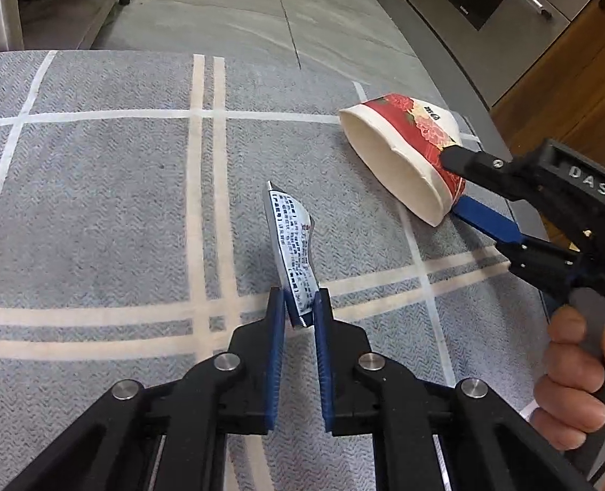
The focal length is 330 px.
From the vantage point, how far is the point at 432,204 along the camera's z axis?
0.188 m

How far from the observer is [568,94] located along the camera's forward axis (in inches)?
17.38

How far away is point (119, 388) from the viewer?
66 mm

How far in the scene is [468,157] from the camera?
170 millimetres

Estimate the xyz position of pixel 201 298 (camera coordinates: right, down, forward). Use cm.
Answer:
(-4.5, 2.4, 14.2)

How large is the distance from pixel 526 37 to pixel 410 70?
365mm

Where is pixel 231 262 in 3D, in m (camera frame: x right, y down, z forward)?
(-0.034, 0.008, 0.154)

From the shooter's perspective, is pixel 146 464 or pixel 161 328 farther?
pixel 161 328

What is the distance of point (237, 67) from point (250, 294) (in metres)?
0.163

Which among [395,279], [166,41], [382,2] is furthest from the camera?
[382,2]

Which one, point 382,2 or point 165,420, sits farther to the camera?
point 382,2

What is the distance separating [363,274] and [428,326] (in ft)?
0.167

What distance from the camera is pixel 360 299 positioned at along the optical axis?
0.559 ft

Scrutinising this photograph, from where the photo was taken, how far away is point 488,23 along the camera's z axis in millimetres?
590

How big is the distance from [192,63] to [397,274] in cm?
19.6

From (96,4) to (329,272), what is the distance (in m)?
0.567

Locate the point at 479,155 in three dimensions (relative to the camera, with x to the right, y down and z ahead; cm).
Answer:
(9.9, -4.9, 16.0)

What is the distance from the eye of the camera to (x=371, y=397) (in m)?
0.071

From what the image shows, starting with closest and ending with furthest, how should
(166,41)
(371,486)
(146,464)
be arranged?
1. (146,464)
2. (371,486)
3. (166,41)

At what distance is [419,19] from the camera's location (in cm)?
83.0

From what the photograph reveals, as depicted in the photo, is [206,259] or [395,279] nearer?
[206,259]

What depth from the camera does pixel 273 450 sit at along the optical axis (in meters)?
0.124

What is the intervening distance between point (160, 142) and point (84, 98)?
6.4 cm
